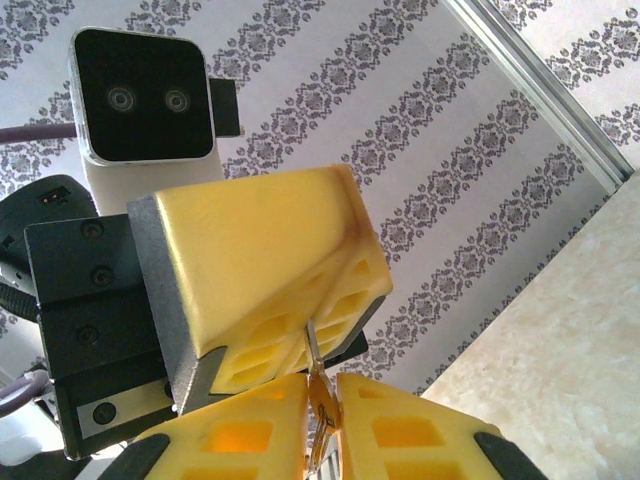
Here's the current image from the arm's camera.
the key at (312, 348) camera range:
8.6 cm
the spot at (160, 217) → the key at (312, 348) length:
4.2 cm
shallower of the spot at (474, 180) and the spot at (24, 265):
the spot at (24, 265)
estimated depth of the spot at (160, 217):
7.8 cm
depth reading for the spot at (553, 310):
56.3 cm
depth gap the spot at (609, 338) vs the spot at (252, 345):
37.6 cm
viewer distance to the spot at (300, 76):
67.1 cm
